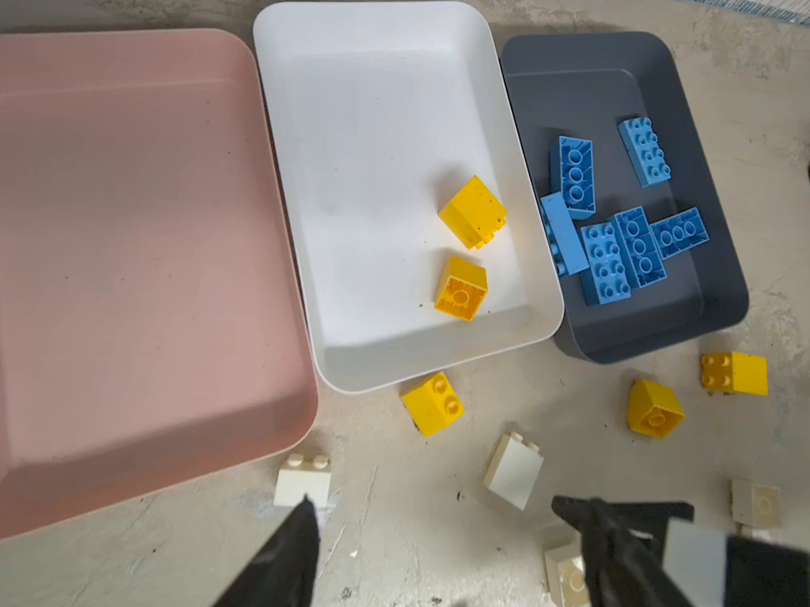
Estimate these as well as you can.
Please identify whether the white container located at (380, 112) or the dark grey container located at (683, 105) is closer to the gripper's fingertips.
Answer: the white container
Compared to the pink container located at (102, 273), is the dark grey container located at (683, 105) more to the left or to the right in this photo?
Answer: right
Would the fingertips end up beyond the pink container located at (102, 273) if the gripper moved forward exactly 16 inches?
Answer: yes
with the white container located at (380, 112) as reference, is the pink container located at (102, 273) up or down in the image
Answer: down
